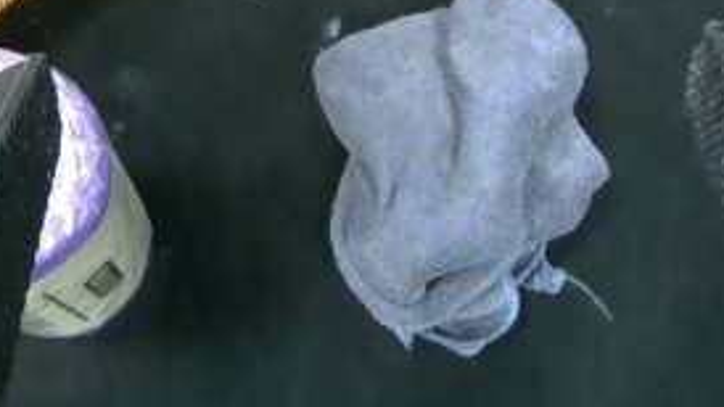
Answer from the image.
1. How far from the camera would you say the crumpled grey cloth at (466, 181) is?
Around 27.0 cm.
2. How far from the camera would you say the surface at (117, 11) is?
Around 32.6 cm.
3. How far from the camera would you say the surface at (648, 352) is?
Around 32.7 cm.
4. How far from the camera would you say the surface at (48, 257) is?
Around 19.9 cm.
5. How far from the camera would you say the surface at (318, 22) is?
Around 33.8 cm.
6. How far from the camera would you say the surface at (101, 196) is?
Around 20.7 cm.
